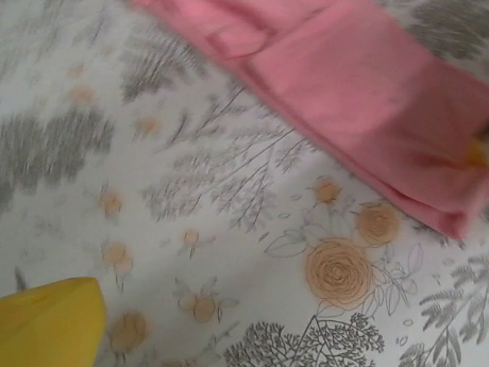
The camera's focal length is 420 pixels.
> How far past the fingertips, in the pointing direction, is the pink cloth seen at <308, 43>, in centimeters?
26.1
